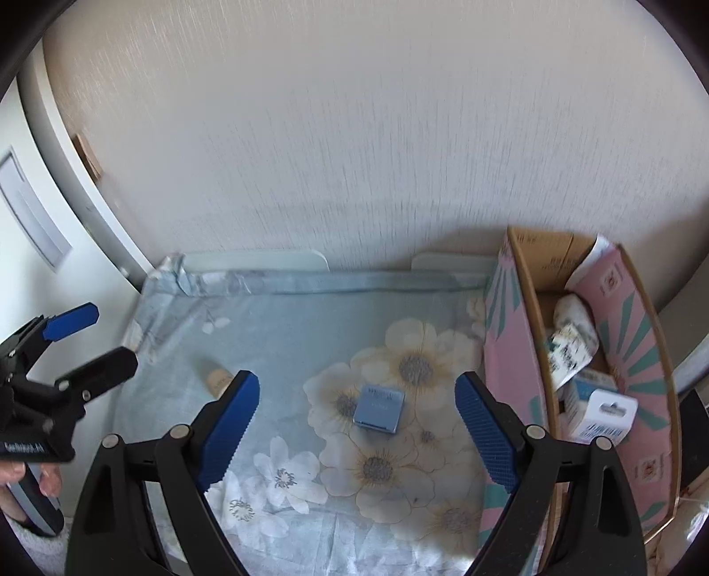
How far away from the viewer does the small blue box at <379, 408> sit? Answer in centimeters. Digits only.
19.2

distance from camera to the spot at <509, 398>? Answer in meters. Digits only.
0.168

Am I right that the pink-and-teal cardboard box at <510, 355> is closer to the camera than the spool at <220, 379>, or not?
Yes

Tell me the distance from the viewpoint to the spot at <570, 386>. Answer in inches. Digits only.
6.6

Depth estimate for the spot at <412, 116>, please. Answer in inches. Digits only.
6.3

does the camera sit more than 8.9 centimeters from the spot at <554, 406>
Yes

